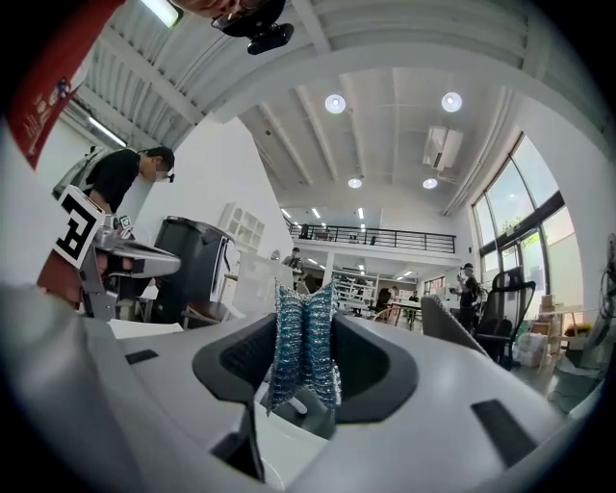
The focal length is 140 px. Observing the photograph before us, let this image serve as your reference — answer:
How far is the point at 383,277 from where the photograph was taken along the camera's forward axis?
17.181ft

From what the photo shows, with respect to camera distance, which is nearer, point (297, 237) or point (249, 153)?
point (249, 153)

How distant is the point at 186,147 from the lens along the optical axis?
44.29 inches

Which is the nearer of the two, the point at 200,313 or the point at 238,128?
the point at 200,313

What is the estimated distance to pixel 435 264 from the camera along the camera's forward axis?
154.04 inches

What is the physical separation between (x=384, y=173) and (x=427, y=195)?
1924 mm

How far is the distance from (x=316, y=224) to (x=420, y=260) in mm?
4391

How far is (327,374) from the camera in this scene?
0.074m

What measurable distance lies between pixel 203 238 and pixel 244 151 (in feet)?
8.251

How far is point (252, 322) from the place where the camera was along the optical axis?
0.076 meters

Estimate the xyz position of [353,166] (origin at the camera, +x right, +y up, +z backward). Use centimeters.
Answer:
(169.2, 298.5, -493.8)

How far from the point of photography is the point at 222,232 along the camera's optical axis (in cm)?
126.5

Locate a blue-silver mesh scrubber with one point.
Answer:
(305, 339)

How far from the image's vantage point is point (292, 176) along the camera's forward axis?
6.200 metres

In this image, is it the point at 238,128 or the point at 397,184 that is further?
the point at 397,184

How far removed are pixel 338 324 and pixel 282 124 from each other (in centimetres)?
564.8

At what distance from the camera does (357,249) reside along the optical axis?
513.6cm

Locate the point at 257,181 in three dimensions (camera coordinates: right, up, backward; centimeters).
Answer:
(-116.1, 145.8, -305.3)
